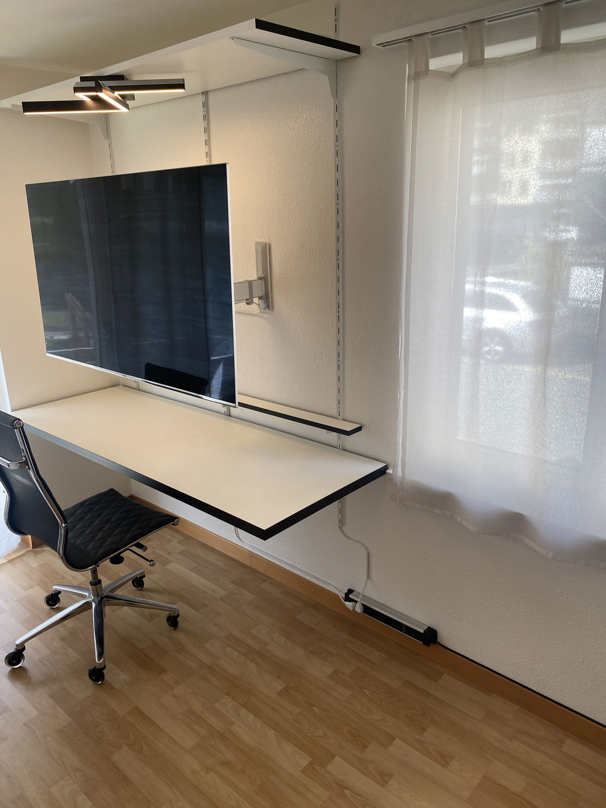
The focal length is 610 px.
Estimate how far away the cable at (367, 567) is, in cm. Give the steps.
Endpoints: (341, 523), (357, 611)
True size ≈ 39.2 cm
Apparent size = √((357 − 341)² + (611 − 523)²) = 89 px
Depth = focal length × true size ÷ apparent size = 610 × 39.2 ÷ 89 = 268.7 cm
